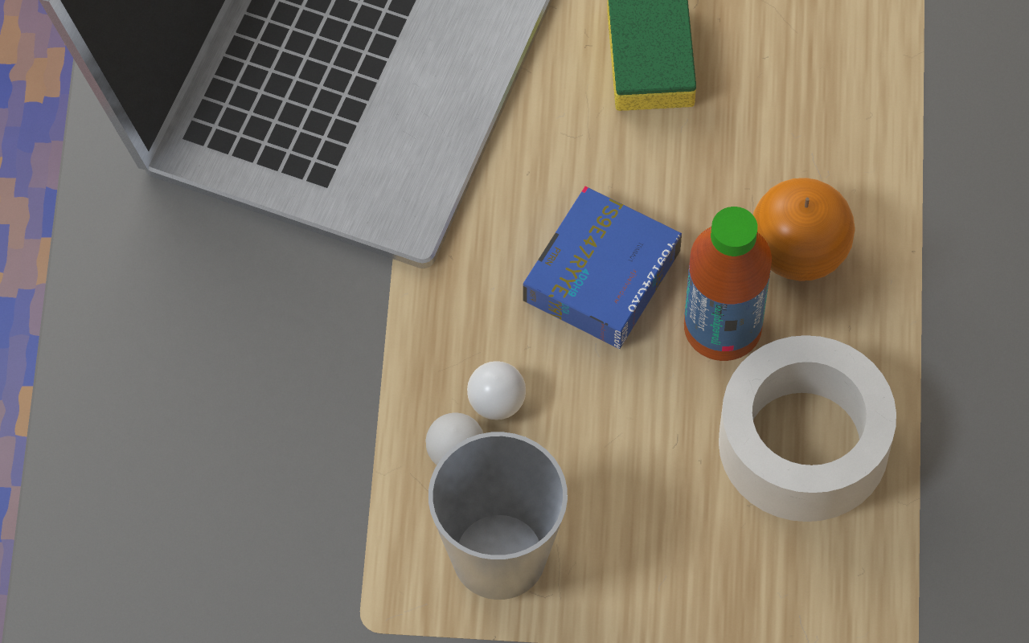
The distance from the camera to the ball at (496, 390) is 2.2 m.
The range from the camera to the box at (602, 267) is 2.2 m.
Along the camera's viewing axis, the cup at (498, 511) is 2.2 m out.
The direct distance between the box at (602, 267) and the cup at (498, 511) works out to 0.2 m.
Looking through the camera, the point at (284, 373) is about 2.2 m away.
The z-distance from the camera to the point at (666, 296) is 2.2 m.
The distance between the lens and the point at (473, 69) is 2.3 m.
